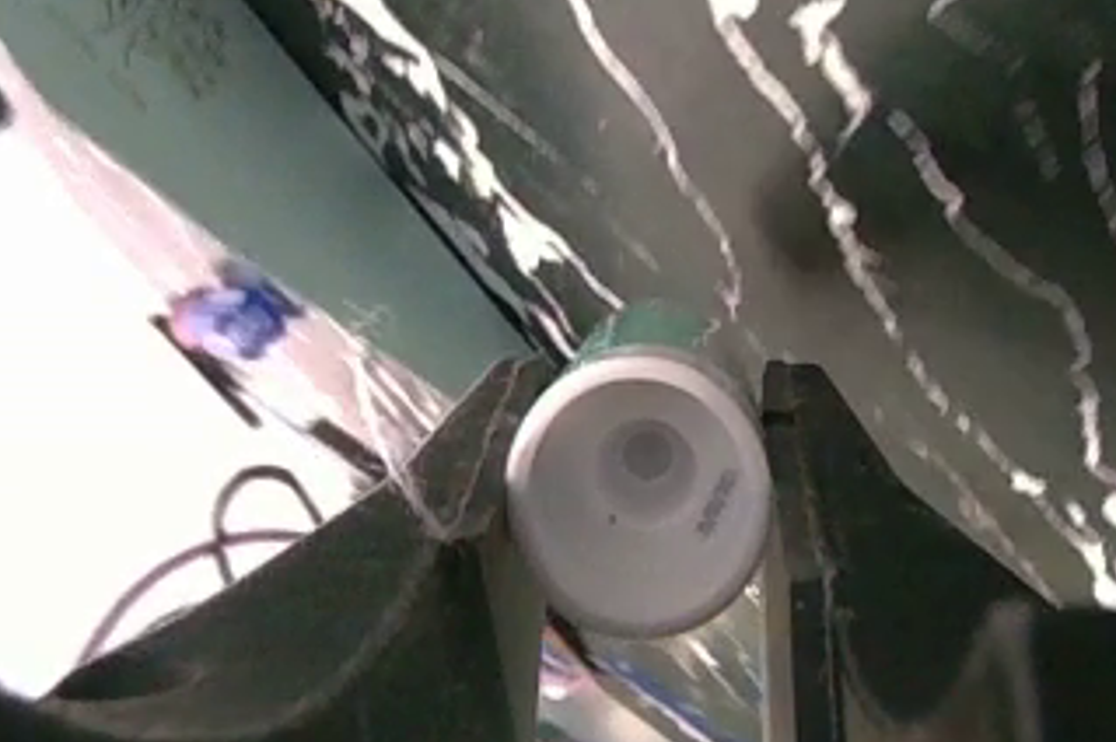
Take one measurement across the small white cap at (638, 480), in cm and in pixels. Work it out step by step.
Physical span ≈ 2.2 cm
Opposite edges: (638, 351), (638, 635)
Span in the image = 635 − 351 = 284 px
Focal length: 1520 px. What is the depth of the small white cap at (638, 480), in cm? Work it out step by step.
Distance from the camera = focal length × physical span ÷ span in the image = 1520 × 2.2 ÷ 284 = 11.8 cm
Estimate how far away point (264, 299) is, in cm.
49.0
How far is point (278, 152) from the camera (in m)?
0.240
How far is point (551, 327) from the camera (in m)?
0.262
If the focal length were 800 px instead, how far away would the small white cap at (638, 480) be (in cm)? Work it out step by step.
Distance from the camera = focal length × physical span ÷ span in the image = 800 × 2.2 ÷ 284 = 6.2 cm
